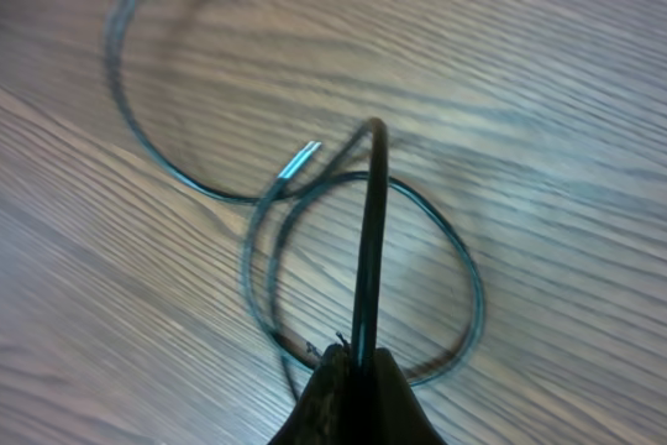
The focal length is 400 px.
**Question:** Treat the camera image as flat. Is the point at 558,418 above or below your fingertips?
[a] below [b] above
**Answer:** [a] below

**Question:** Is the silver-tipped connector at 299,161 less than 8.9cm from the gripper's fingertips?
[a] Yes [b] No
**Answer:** [b] No

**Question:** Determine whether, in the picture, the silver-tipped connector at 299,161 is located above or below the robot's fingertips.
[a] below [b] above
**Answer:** [b] above

